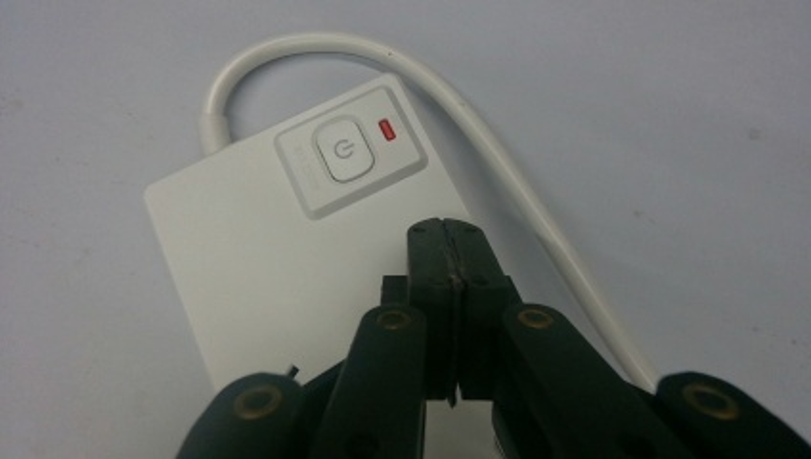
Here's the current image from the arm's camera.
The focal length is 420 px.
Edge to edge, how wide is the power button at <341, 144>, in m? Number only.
0.013
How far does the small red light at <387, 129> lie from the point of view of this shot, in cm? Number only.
12.1
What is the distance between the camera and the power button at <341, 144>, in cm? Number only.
12.0
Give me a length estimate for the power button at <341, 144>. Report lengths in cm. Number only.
1.8
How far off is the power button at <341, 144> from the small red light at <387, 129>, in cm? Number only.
1.4
